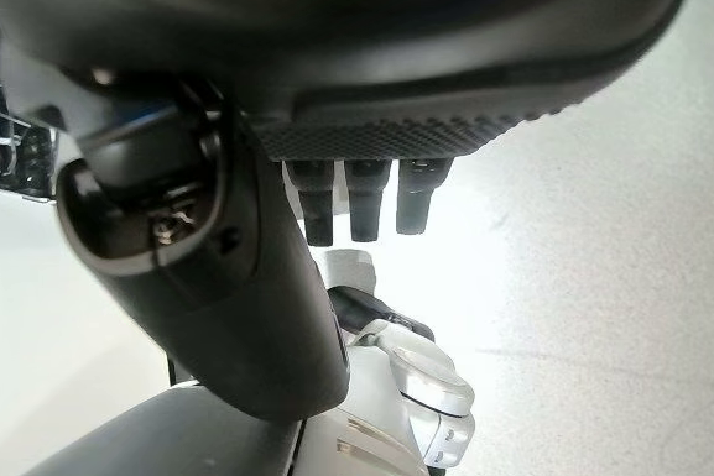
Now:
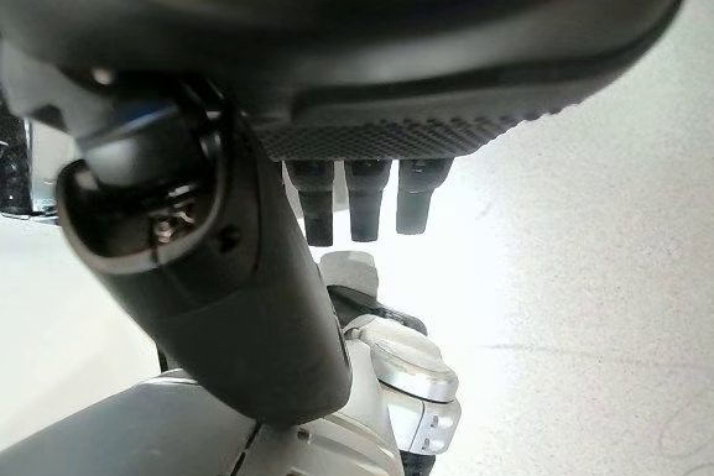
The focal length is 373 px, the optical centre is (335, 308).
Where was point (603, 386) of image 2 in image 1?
[607, 405]
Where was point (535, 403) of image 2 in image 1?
[538, 418]
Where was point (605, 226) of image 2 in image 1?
[621, 246]
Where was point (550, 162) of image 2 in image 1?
[570, 177]
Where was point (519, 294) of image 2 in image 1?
[529, 308]
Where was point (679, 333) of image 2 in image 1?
[688, 357]
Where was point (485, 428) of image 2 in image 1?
[487, 439]
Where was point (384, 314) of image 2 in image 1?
[393, 319]
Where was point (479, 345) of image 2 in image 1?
[486, 356]
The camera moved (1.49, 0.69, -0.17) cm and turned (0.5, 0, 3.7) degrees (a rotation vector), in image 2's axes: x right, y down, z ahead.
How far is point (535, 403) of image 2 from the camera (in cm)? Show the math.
In image 1: (538, 418)
Lens distortion: small
Corrected for the turn = (538, 418) rotated by (-0.5, 0, -3.7) degrees = (545, 408)
Shift in x = 545 - 535 = 10 px
Pixels from centre = 545 - 335 = 210 px
Depth = (focal length · move right - pixels from centre · move ahead) / shift = (373 · 1.49 - 210 · (-0.17)) / 10 = (555.77 - (-35.7)) / 10 = 591.47 / 10 = 59.1 cm
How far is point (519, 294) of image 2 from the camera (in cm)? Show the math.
In image 1: (529, 308)
Lens distortion: small
Corrected for the turn = (529, 308) rotated by (-0.5, 0, -3.7) degrees = (529, 299)
Shift in x = 529 - 519 = 10 px
Pixels from centre = 529 - 335 = 194 px
Depth = (focal length · move right - pixels from centre · move ahead) / shift = (373 · 1.49 - 194 · (-0.17)) / 10 = (555.77 - (-32.98)) / 10 = 588.75 / 10 = 58.9 cm
